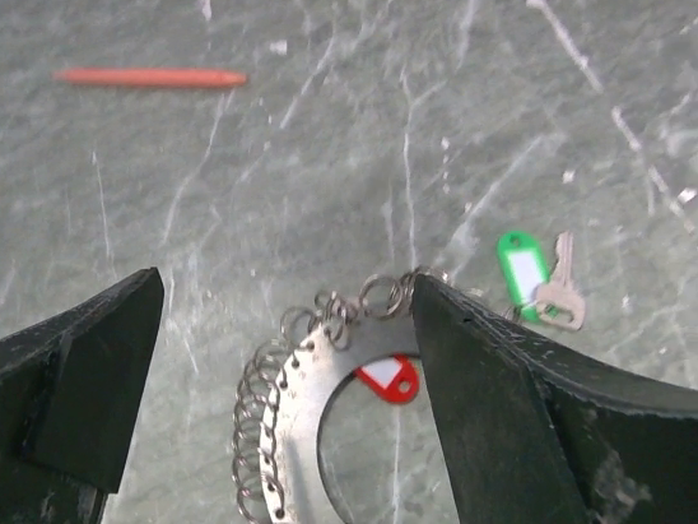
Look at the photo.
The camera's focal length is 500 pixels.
Which side of the photo, top or bottom, should a crop start from so that the red tag seen at (391, 378) disappears before the green tag seen at (525, 268)? bottom
Scanning this image left to right, as in English, would you reach the red pencil seen at (166, 78) before or after the centre? before
If y grows downward from the top of the photo, does the red pencil seen at (166, 78) have a smaller y than the red tag seen at (391, 378)? yes
Sweeping the green tag seen at (525, 268) farther from the red tag seen at (391, 378): fingers go on which side of the green tag seen at (525, 268), left or right, in the camera view? left
From the camera's view, which side of the green tag seen at (525, 268) should I push, left or right, to slide it away from the red pencil seen at (166, 78)? left
